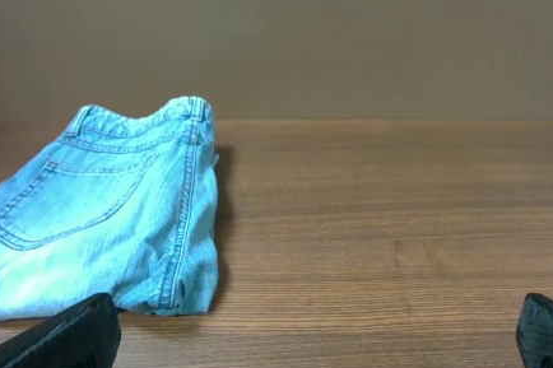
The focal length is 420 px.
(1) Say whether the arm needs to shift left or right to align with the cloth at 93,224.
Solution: left
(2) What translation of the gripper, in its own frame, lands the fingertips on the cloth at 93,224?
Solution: left 190 mm, then down 121 mm, then forward 215 mm
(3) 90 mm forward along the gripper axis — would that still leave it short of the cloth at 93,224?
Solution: yes
